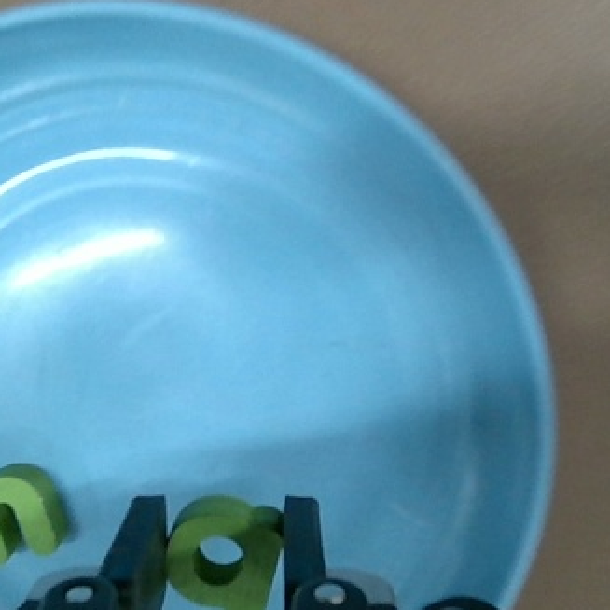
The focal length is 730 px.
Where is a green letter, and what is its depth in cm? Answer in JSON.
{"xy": [234, 588], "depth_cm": 15.3}
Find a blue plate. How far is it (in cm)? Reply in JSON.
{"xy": [125, 247], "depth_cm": 18.3}
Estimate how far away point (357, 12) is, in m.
0.178
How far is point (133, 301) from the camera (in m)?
0.185
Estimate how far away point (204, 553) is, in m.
0.158
